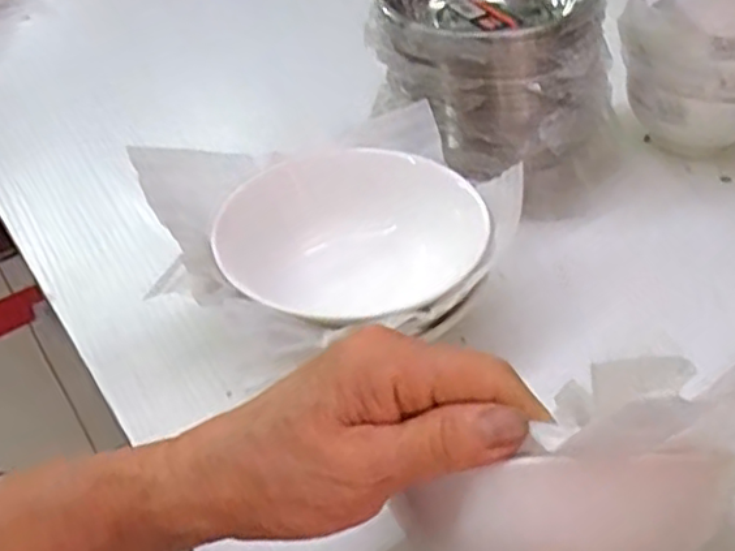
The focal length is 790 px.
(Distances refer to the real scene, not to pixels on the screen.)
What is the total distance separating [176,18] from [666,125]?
76.5cm

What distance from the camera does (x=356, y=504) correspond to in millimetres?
254

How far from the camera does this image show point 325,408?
10.00 inches

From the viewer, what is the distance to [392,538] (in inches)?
15.11

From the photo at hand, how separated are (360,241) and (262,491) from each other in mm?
248

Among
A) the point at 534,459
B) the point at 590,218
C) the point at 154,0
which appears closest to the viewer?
the point at 534,459

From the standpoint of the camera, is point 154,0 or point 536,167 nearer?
point 536,167

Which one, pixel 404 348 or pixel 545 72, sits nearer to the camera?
pixel 404 348

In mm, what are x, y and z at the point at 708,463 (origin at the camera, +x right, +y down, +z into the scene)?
(120, 66, 273)

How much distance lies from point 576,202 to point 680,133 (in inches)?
3.95

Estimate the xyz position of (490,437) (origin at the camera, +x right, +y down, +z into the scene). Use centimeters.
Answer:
(4.1, 5.3, 25.9)

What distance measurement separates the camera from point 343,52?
4.240 feet

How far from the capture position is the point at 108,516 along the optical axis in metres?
0.27

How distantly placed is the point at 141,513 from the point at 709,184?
49.7 cm

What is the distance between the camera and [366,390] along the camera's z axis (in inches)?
10.05

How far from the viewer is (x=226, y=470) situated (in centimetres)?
26.2

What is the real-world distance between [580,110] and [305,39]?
81.0 cm

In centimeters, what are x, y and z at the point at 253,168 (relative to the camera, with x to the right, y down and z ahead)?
(-7.0, -6.6, 49.1)

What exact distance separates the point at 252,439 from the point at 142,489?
0.04 m

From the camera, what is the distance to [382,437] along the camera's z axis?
25.5 cm

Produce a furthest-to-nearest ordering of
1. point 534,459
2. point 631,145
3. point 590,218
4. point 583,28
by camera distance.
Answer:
point 631,145, point 590,218, point 583,28, point 534,459

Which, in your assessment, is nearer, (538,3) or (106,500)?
(106,500)

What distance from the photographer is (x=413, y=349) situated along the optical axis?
26.1cm
